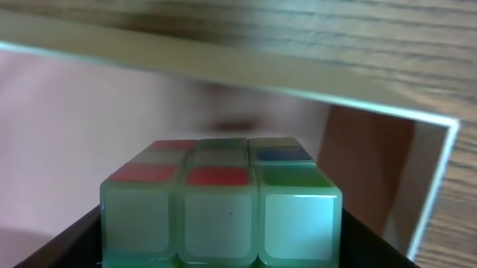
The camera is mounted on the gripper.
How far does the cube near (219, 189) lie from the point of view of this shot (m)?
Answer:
0.076 metres
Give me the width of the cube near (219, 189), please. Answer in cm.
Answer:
1.8 centimetres
